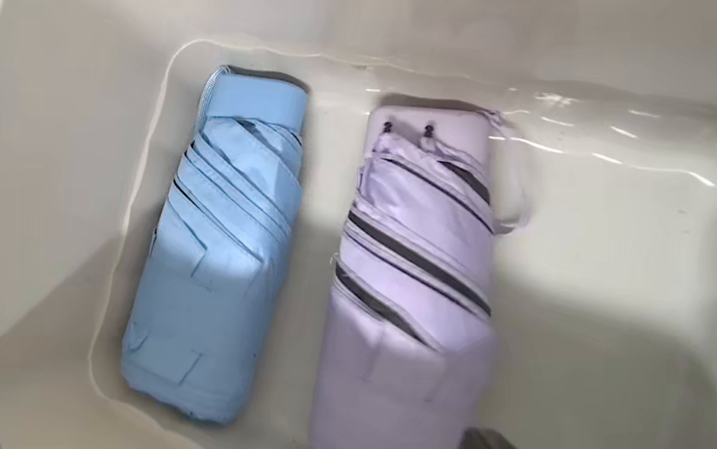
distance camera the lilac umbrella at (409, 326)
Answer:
Close to 22 cm.
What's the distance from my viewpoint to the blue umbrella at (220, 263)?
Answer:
It's roughly 24 cm from the lens.
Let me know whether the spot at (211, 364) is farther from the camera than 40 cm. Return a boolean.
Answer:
False
